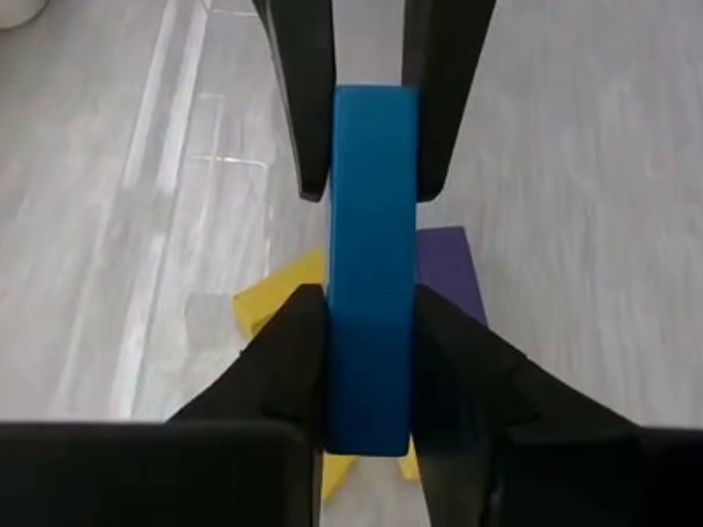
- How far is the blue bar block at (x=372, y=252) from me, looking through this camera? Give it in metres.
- That's 0.092 metres.
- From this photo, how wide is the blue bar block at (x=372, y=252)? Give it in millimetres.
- roughly 14 millimetres
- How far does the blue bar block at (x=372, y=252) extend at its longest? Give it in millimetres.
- Approximately 60 millimetres.
